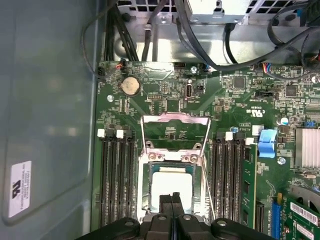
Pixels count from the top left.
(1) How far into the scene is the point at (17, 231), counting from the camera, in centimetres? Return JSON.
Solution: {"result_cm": 12}
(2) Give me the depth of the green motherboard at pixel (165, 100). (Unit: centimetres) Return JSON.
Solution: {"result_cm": 23}
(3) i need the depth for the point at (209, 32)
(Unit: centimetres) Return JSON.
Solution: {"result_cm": 24}
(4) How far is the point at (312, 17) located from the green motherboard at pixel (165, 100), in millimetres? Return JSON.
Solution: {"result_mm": 152}
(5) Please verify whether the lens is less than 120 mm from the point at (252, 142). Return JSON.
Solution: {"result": false}
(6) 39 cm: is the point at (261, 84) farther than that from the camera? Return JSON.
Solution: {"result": false}
